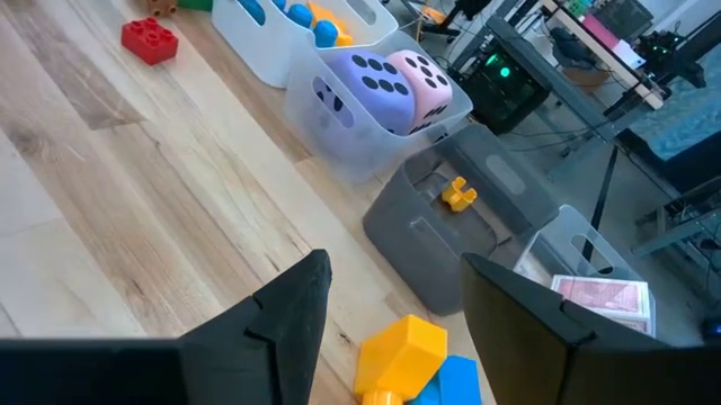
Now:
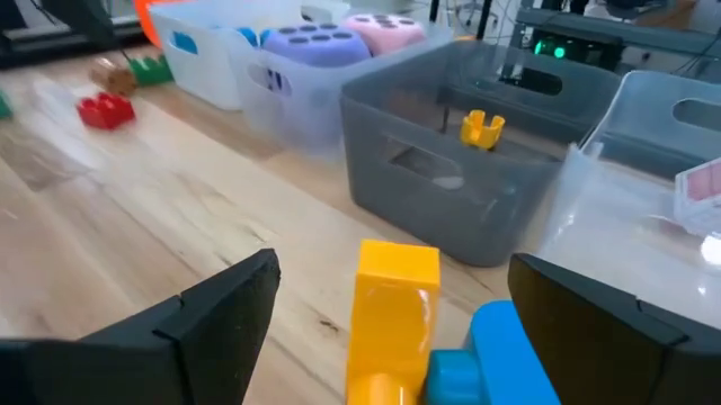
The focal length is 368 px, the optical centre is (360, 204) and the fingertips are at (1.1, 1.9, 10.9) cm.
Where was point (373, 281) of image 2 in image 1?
[413, 347]
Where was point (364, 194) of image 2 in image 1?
[377, 233]
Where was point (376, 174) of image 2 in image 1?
[393, 225]
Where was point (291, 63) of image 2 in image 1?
[358, 104]
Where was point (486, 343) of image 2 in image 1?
[447, 384]
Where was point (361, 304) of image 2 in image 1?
[400, 356]
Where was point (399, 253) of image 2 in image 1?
[428, 331]
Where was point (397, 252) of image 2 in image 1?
[427, 330]
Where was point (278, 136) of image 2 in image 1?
[312, 142]
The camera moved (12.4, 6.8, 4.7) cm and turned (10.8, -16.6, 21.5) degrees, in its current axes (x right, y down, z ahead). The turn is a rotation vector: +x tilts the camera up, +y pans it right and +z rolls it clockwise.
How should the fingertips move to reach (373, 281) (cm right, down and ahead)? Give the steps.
Match in image 1: (413, 347)
Lens distortion: small
Corrected for the turn = (413, 347) rotated by (-10.8, 16.6, -21.5) degrees = (617, 396)
Disparity in x = 617 - 373 = 244 px
Pixels from centre = 617 - 360 = 257 px
Depth = (focal length · move right - pixels from centre · move ahead) / disparity = (368 · 12.4 - 257 · 4.7) / 244 = (4563.2 - 1207.9) / 244 = 3355.3 / 244 = 13.8 cm
Right of the camera = (x - centre x) · depth / focal length = (373 - 360) · 13.8 / 368 = 0.5 cm
Down from the camera = (y - centre y) · depth / focal length = (281 - 204) · 13.8 / 368 = 2.9 cm
From the fingertips = (right, down, depth) - fingertips = (0.5, 2.9, 13.8) - (1.1, 1.9, 10.9) = (-0.6, 1.0, 2.9) cm
Would the fingertips close on that exact spot? no
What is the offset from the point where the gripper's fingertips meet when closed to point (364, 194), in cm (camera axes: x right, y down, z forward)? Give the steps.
Match in image 1: (377, 233)
Lens distortion: small
Corrected for the turn = (377, 233) rotated by (-10.8, 16.6, -21.5) degrees = (513, 277)
Disparity in x = 513 - 364 = 149 px
Pixels from centre = 513 - 360 = 153 px
Depth = (focal length · move right - pixels from centre · move ahead) / disparity = (368 · 12.4 - 153 · 4.7) / 149 = (4563.2 - 719.1) / 149 = 3844.1 / 149 = 25.8 cm
Right of the camera = (x - centre x) · depth / focal length = (364 - 360) · 25.8 / 368 = 0.3 cm
Down from the camera = (y - centre y) · depth / focal length = (194 - 204) · 25.8 / 368 = -0.7 cm
From the fingertips = (right, down, depth) - fingertips = (0.3, -0.7, 25.8) - (1.1, 1.9, 10.9) = (-0.8, -2.6, 14.9) cm
Would the fingertips close on that exact spot? no
